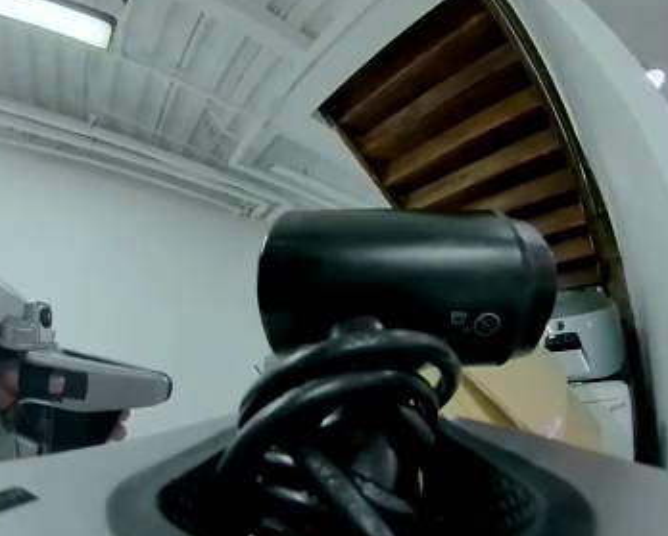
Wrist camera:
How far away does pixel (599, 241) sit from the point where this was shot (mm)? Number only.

1518

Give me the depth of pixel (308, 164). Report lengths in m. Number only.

2.462

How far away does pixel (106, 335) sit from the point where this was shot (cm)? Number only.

184.7

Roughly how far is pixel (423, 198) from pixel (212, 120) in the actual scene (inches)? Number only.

69.6

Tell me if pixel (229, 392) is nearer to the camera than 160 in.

yes

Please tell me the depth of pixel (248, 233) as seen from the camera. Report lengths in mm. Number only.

2849

